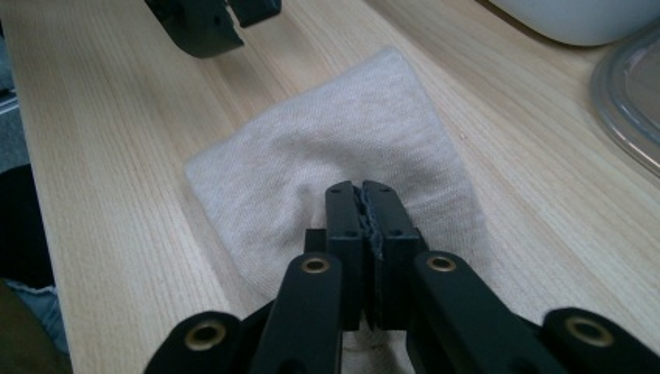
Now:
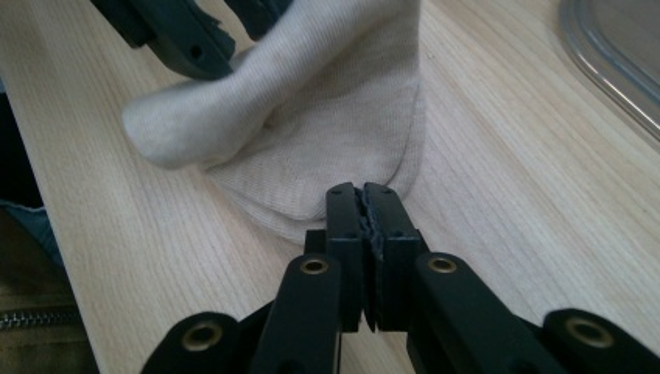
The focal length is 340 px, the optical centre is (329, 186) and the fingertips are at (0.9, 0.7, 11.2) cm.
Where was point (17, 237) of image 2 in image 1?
[20, 321]
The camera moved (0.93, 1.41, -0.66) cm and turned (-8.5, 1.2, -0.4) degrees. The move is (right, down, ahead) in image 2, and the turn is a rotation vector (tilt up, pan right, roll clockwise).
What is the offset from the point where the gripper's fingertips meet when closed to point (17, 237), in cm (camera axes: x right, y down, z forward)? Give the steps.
Match in image 1: (20, 321)
Lens distortion: small
Without the rotation = (20, 321) rotated by (8.5, -1.2, 0.4) degrees = (21, 265)
Disparity in y = 265 − 237 = 28 px
Pixels from centre = 265 − 186 = 79 px
Depth = (focal length × move down − pixels from centre × move ahead) / disparity = (340 × 1.41 − 79 × (-0.66)) / 28 = (479.4 − (-52.14)) / 28 = 531.54 / 28 = 19.0 cm
Right of the camera ≈ -17.6 cm
Down from the camera ≈ 2.9 cm
Offset = (right, down, depth) − fingertips = (-17.6, 2.9, 19.0) − (0.9, 0.7, 11.2) = (-18.5, 2.2, 7.8) cm
Between the fingers? no
